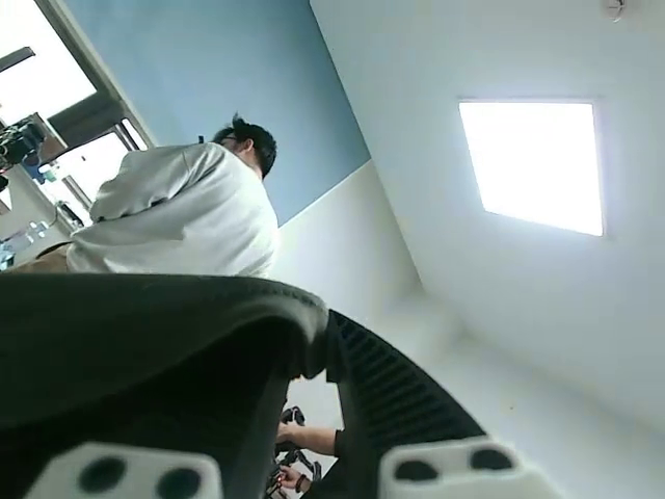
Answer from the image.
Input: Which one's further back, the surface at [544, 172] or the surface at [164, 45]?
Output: I'd go with the surface at [164, 45].
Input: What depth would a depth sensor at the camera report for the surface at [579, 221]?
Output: I'd estimate 6.7 ft.
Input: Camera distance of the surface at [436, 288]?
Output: Close to 11.4 ft.
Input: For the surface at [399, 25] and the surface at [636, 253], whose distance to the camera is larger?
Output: I'd go with the surface at [399, 25].
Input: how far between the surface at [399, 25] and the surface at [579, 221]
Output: Close to 4.1 ft.
